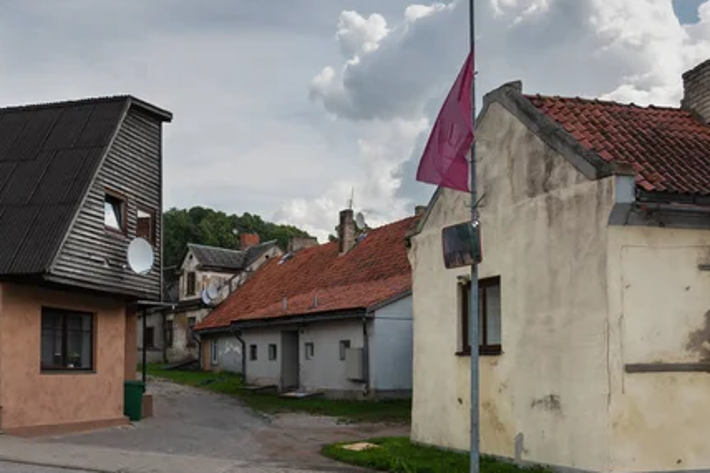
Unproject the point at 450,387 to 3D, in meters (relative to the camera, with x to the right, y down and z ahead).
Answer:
(1.62, 2.56, 16.45)

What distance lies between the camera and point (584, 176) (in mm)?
13187

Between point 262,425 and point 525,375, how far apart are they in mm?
9710

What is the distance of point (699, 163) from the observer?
547 inches

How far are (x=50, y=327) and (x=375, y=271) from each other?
15623 mm

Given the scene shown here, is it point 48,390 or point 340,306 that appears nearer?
point 48,390

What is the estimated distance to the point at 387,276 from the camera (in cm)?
3185

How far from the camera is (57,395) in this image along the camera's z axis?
19046 millimetres

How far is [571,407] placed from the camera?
1322cm

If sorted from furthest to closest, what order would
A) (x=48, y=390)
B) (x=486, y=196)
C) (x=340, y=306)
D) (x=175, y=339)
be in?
(x=175, y=339), (x=340, y=306), (x=48, y=390), (x=486, y=196)

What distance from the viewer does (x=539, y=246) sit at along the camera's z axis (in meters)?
14.2

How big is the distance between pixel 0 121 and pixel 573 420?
1488 centimetres

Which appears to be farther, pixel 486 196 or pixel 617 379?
pixel 486 196

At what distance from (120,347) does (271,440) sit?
4.92 m

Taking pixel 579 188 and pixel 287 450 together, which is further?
pixel 287 450

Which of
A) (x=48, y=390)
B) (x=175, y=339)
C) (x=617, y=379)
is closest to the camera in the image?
(x=617, y=379)

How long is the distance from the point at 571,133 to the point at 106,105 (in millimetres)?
11731

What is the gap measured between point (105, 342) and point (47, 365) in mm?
2164

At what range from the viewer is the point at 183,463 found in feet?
47.0

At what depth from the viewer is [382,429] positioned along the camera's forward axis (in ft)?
70.9

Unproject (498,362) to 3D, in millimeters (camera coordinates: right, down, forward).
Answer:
(2216, 1948, 15004)

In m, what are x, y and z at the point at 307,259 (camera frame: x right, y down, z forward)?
(-2.10, 1.03, 42.94)

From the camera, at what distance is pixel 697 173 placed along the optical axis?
13.5 m
